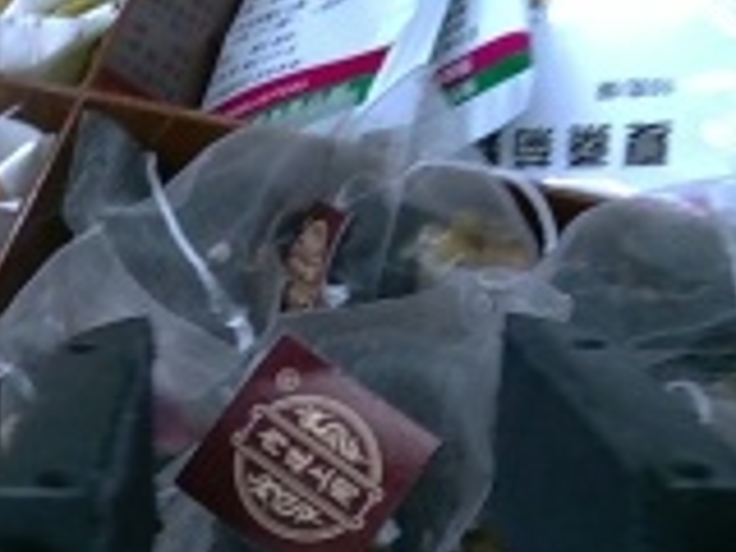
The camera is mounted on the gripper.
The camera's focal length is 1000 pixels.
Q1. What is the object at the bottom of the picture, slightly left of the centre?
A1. A dark red square tag

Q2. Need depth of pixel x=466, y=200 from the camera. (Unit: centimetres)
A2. 14.4 centimetres

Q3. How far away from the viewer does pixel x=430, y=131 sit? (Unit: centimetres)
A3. 15.1 centimetres

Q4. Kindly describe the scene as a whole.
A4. Several translucent mesh sachets lie together in a brown-walled compartment, and some have white strings and dark red tags with pale markings. White packets with printed text, some bearing red and green bands, appear behind them. Two dark gripper jaws extend into the lower left and lower right of the view.

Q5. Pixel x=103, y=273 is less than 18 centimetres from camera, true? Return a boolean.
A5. true

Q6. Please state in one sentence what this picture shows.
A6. The picture shows a close view of translucent mesh sachets with dark red paper tags, lying in a divided compartment near printed packets, with dark gripper jaws in the foreground.

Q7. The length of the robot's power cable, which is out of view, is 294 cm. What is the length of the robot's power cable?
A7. The robot's power cable is 294 cm long.

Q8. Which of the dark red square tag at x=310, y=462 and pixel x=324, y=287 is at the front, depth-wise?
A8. the dark red square tag at x=310, y=462

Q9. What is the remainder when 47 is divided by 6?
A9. The remainder is 5.

